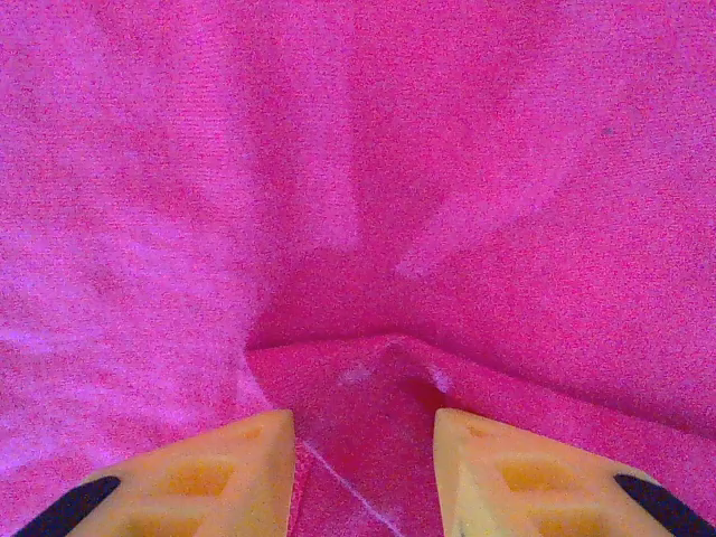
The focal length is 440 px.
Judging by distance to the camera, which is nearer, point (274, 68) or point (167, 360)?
point (274, 68)

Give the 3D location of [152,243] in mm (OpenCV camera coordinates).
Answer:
(-43, -4, 90)

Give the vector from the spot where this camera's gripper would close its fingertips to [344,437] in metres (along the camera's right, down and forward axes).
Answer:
(-0.004, 0.002, 0.001)

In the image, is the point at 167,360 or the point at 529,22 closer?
the point at 529,22

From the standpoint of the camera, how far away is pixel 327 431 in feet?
0.308

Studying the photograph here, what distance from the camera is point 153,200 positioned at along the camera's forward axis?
0.087 m

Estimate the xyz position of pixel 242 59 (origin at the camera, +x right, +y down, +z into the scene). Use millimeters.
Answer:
(-21, -36, 76)

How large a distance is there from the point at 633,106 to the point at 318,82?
5.9 cm

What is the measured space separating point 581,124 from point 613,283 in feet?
0.112

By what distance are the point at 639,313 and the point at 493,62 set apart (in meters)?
0.062

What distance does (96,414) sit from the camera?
4.00 inches

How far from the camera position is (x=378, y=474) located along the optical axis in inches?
3.84

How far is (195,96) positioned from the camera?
8.0cm

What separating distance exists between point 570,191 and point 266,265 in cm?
6.3

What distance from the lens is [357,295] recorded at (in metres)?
0.091

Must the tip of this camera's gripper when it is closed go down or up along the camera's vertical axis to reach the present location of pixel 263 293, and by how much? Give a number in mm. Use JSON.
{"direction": "up", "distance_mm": 29}

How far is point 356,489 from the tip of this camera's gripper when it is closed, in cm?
1.6

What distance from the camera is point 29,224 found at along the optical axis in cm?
8.8

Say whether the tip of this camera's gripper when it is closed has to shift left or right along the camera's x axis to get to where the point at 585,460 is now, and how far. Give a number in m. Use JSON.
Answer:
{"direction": "right", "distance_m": 0.034}

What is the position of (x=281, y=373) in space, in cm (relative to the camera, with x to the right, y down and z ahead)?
(-1.7, 2.2, 9.0)

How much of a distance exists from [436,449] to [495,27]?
0.268 feet

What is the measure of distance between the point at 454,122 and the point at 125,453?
10.7 centimetres

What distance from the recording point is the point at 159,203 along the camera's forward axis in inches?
3.42

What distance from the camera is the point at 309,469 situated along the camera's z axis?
3.91 inches
